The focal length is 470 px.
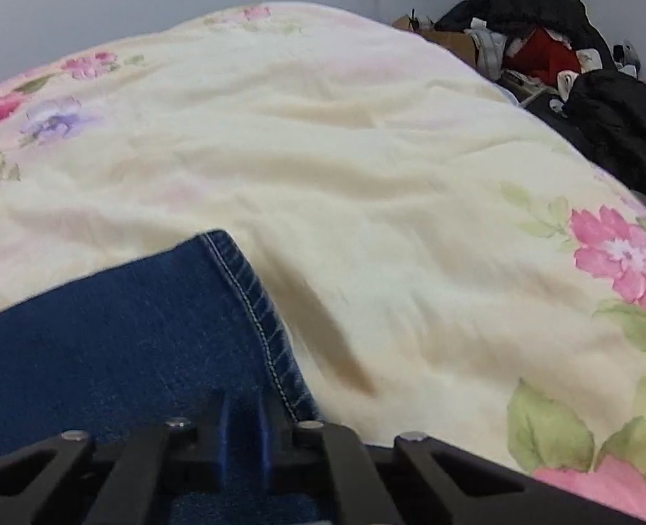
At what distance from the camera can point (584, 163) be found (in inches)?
12.25

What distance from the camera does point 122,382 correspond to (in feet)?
0.56

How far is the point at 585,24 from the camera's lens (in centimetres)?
161.2

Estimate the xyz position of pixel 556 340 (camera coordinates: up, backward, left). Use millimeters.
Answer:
(-35, -204, -113)

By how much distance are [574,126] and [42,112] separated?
1.43 metres

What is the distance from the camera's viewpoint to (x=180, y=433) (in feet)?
0.30

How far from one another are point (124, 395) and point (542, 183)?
10.58 inches

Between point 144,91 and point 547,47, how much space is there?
1.71m

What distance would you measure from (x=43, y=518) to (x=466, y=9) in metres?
2.21

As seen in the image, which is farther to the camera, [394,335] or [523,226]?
[523,226]

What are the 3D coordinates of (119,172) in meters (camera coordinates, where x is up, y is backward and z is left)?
(0.068, -0.318, 0.146)

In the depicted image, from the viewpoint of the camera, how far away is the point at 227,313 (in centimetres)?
18.6

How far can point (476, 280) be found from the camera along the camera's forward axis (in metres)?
0.24

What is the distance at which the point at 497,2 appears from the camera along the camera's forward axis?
65.18 inches

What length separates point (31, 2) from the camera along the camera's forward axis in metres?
1.15

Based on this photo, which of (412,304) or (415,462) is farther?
(412,304)

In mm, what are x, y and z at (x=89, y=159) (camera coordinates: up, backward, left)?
(83, -332, 179)

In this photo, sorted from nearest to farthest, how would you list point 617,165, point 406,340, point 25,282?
point 406,340 < point 25,282 < point 617,165

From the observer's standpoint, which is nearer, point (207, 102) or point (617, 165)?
point (207, 102)

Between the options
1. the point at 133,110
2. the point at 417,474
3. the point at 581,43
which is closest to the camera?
the point at 417,474

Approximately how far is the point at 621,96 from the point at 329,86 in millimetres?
1239

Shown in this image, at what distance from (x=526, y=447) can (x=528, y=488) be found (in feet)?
0.43

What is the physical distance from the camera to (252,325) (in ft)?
0.59
